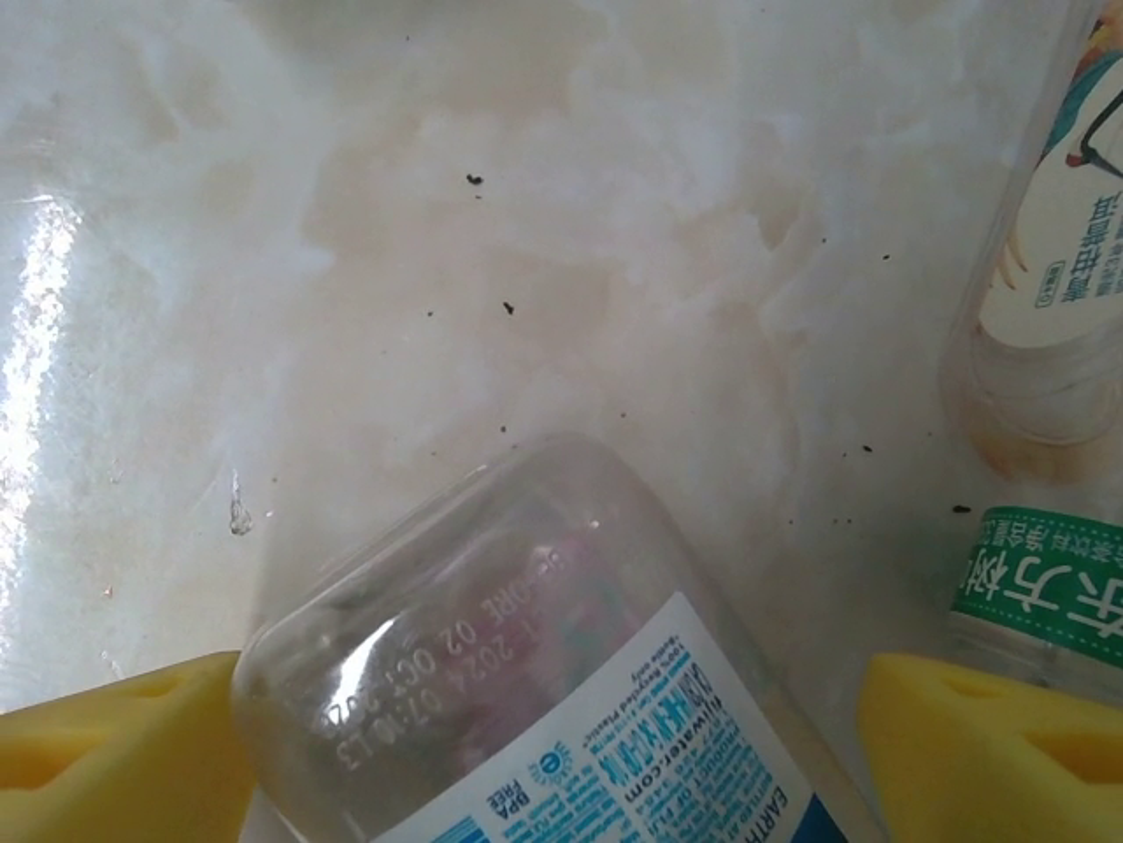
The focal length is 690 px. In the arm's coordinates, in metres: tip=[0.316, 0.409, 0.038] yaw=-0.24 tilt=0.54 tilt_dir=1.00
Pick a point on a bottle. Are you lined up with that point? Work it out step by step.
Bottle: at (1036, 352)
Spot straight below the gripper: (534, 642)
Gap right in the picture: about 0.083 m
Gap up in the picture: about 0.049 m
Picture right, in the arm's axes = (cos(yaw), sin(yaw)) = (cos(-0.24), sin(-0.24)) = (0.971, -0.238)
Picture up, in the arm's axes = (-sin(yaw), cos(yaw)) = (0.238, 0.971)
Move = gap right * picture right + gap up * picture up = 0.083 * (0.971, -0.238) + 0.049 * (0.238, 0.971) = (0.092, 0.028) m
Target = tip + move = (0.316, 0.409) + (0.092, 0.028) = (0.408, 0.437) m
Distance to move = sqrt(0.092^2 + 0.028^2) = 0.096 m
Lined up (within 0.02 m)? 0.096 >= 0.02, so no
